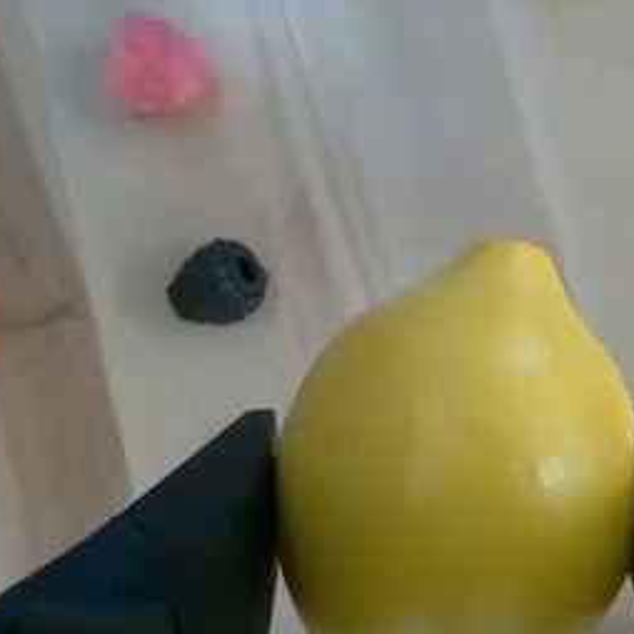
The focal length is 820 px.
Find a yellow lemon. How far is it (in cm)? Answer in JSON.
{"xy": [460, 440], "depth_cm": 8.2}
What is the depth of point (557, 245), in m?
0.224
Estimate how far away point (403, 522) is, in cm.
8.2
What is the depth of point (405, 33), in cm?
23.3
